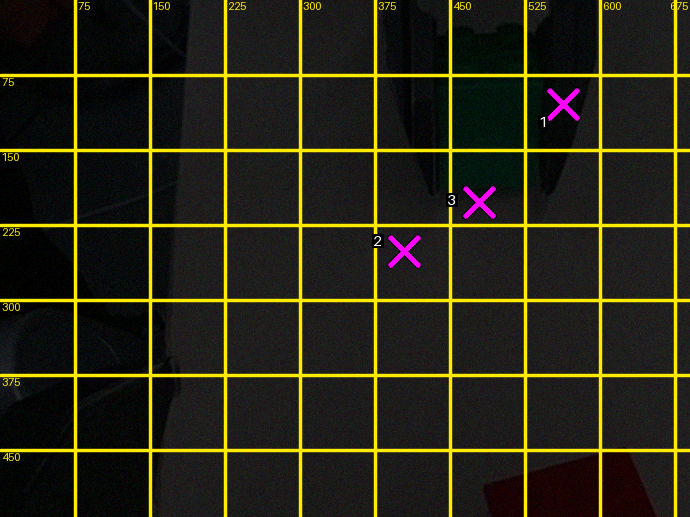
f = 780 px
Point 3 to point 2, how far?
The estimated distance from point 2 to point 3 is 2.9 cm.
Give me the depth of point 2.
From the lens, point 2 is about 23.8 cm away.
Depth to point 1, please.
The camera is separated from point 1 by 21.6 cm.
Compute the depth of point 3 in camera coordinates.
From the lens, point 3 is about 24.4 cm away.
